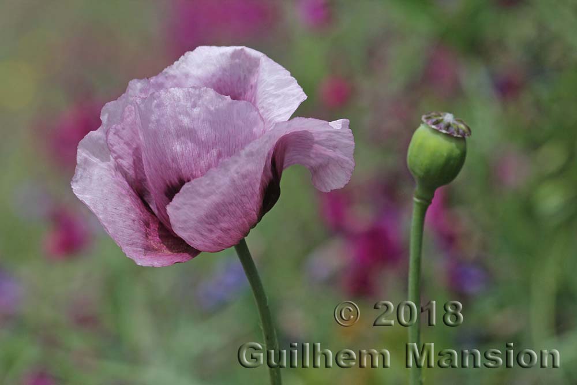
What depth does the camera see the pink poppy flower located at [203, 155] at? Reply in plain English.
Estimated at 30.7 centimetres.

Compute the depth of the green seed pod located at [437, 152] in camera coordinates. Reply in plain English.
I'd say 31.1 centimetres.

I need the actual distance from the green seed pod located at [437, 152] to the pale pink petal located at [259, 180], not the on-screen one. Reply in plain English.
Close to 5.7 centimetres.

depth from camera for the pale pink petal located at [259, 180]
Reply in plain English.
Looks like 30.1 centimetres.

